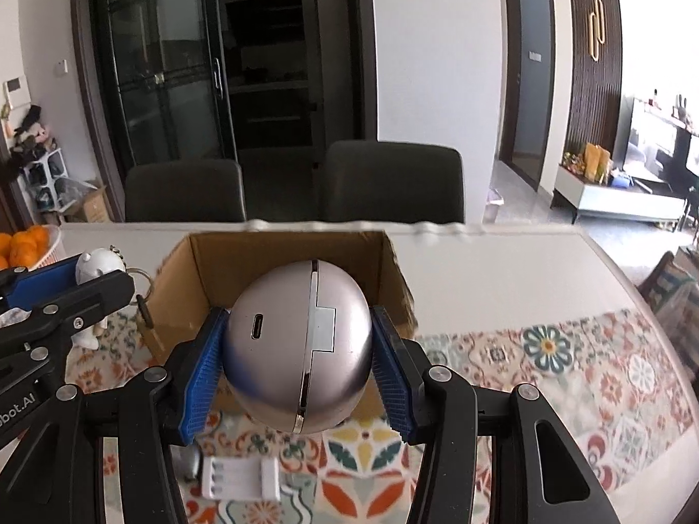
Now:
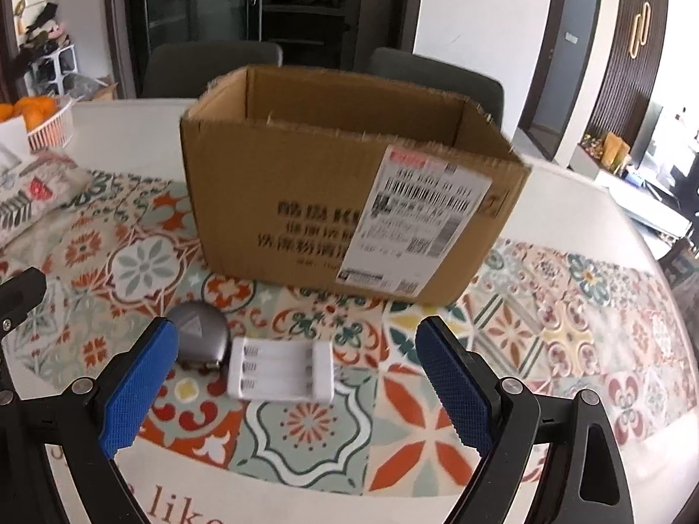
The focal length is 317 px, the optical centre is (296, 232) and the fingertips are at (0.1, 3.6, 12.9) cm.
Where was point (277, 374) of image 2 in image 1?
[237, 482]
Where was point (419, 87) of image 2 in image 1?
[341, 230]
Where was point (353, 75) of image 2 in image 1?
[283, 228]
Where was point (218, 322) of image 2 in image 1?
[193, 445]
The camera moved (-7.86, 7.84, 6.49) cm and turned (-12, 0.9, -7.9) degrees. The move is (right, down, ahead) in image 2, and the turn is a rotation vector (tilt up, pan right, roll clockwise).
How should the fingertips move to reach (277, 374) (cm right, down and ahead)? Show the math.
Match in image 1: (237, 482)
Lens distortion: too large to triangulate
Estimated depth ≈ 21.8 cm
Right of the camera ≈ -1.4 cm
Down from the camera ≈ 10.5 cm
From the fingertips = (right, down, depth) − fingertips = (-1.4, 10.5, 21.8) − (0.1, 3.6, 12.9) = (-1.5, 6.9, 8.9) cm
Is that point where the fingertips would close? no
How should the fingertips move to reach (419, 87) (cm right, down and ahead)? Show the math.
Match in image 1: (341, 230)
Lens distortion: too large to triangulate
Estimated depth ≈ 27.6 cm
Right of the camera ≈ 12.3 cm
Down from the camera ≈ -14.6 cm
From the fingertips = (right, down, depth) − fingertips = (12.3, -14.6, 27.6) − (0.1, 3.6, 12.9) = (12.2, -18.2, 14.7) cm
Is that point where the fingertips would close? no
